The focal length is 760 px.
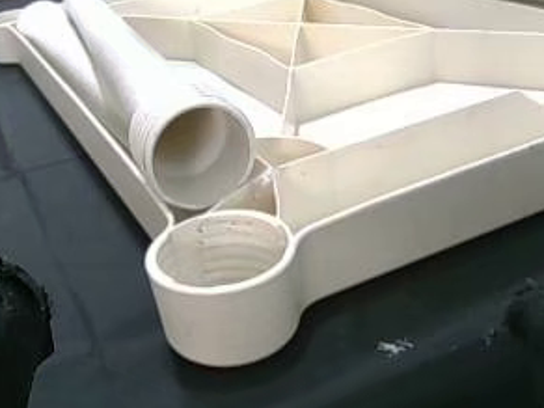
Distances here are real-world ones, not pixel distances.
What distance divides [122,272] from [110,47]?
0.165m

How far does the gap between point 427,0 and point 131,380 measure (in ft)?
1.377

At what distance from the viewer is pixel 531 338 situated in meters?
0.098

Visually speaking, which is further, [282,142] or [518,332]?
[282,142]

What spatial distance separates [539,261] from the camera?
1.016 feet

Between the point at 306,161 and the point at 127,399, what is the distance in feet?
0.433

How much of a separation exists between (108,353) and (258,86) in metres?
0.258

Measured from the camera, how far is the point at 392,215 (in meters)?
0.305

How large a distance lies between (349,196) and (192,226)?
0.079 meters

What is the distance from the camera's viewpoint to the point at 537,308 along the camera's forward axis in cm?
9.8

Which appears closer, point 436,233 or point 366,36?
point 436,233

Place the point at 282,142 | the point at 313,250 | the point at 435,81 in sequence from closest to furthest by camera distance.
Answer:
1. the point at 313,250
2. the point at 282,142
3. the point at 435,81

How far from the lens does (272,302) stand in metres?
0.272

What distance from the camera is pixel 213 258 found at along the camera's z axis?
0.299 m

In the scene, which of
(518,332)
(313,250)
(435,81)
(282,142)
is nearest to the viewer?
(518,332)

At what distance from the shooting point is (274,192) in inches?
12.75

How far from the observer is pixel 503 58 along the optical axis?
1.566ft

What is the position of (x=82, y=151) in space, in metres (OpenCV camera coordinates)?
(-0.117, -0.032, 0.472)

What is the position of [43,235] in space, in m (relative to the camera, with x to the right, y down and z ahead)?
(-0.115, 0.016, 0.384)

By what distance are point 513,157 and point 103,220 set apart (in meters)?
0.200

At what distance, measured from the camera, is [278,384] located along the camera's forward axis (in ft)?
0.879

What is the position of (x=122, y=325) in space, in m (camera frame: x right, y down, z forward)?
(-0.061, 0.050, 0.310)

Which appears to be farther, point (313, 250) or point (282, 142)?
point (282, 142)
